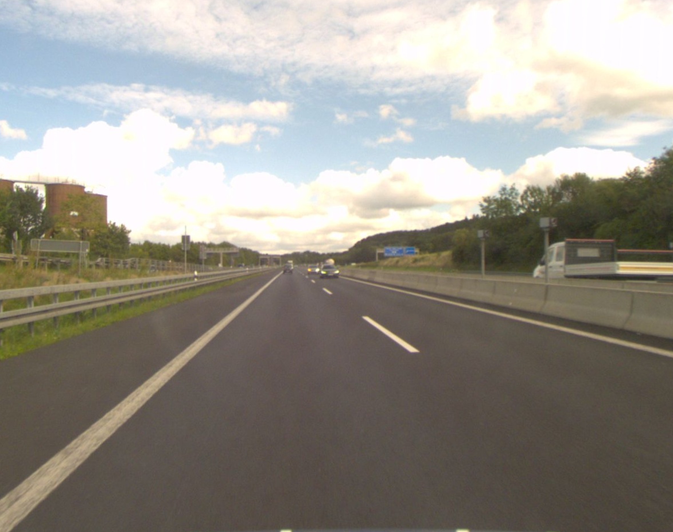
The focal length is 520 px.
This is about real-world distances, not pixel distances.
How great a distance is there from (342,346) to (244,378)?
3.27 meters

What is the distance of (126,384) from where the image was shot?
7249mm

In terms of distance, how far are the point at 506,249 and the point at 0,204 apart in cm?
5677

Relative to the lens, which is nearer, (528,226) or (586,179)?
(586,179)

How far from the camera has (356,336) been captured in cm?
1179

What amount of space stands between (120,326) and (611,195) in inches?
1854

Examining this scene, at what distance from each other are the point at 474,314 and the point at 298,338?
259 inches

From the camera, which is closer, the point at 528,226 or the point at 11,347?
the point at 11,347

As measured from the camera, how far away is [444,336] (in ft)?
37.9

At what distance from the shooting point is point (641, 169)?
4566 cm

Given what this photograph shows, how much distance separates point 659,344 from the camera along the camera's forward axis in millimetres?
10021

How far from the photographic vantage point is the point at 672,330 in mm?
9860

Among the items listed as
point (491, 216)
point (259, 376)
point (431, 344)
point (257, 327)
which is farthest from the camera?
point (491, 216)

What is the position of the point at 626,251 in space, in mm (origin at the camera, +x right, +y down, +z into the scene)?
(10245, -494, 19891)

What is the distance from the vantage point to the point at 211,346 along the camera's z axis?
10415 millimetres

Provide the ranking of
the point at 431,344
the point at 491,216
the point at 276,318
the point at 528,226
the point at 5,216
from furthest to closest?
the point at 491,216, the point at 528,226, the point at 5,216, the point at 276,318, the point at 431,344

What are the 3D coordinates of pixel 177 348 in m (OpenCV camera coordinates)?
(-3.28, 1.68, 10.31)

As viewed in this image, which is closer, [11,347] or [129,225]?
[11,347]

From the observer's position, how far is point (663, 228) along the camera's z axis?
1543 inches

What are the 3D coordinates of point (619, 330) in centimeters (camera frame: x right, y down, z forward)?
(564, 133, 1120)

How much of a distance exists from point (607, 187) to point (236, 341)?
49.0m

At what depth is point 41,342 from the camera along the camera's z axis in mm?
10575

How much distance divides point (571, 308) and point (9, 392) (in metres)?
12.1
